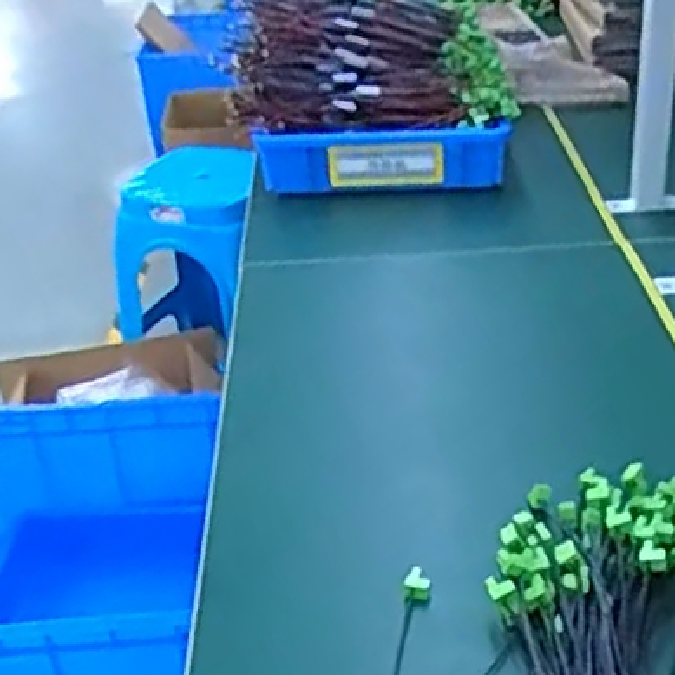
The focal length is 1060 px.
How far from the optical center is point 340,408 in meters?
1.075

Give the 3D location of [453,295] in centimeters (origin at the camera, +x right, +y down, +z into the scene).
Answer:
(12.0, -4.3, 109.2)

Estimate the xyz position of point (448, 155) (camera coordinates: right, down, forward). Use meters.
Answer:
(0.125, -0.205, 1.193)

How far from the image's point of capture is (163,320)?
7.241 ft

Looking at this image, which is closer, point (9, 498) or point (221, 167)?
point (9, 498)

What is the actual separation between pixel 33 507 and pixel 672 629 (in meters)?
0.943

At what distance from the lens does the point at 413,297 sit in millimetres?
1098

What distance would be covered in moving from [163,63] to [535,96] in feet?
4.398

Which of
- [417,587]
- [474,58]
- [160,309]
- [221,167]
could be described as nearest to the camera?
[417,587]

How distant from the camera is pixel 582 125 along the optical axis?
1.511 meters

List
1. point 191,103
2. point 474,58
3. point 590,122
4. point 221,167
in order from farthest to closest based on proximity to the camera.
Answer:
point 191,103
point 221,167
point 590,122
point 474,58

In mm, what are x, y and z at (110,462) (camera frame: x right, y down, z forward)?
(-287, 159, 1372)

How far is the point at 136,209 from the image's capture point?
1.910m

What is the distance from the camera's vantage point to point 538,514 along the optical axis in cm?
72.0

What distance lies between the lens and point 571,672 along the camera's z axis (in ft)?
1.934

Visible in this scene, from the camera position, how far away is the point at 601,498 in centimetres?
69.3

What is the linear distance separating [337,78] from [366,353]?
32.6cm

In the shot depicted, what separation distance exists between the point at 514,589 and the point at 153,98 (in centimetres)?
208.0

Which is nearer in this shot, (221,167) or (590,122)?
(590,122)

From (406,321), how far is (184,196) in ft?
2.929

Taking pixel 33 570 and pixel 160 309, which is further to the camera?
pixel 160 309

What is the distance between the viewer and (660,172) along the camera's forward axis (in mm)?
1122
